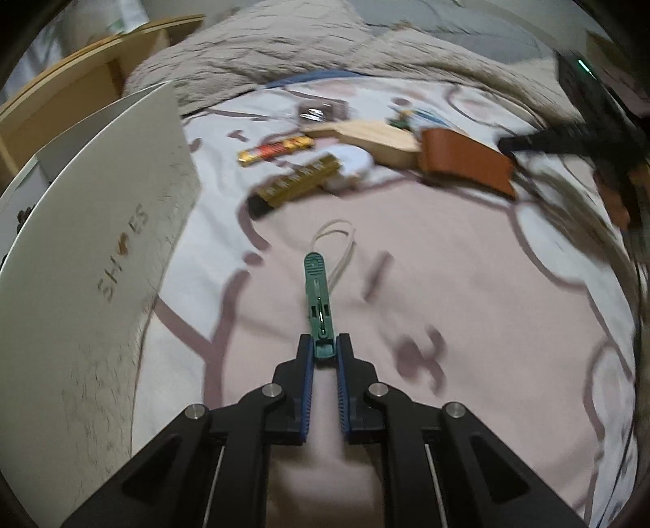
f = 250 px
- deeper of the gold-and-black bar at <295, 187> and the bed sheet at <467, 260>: gold-and-black bar
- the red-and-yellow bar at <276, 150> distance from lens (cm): 23
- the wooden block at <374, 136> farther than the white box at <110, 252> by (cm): 10
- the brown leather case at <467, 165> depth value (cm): 17
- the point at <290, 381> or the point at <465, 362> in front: point at <290, 381>
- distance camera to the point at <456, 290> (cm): 14
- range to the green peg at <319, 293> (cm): 13
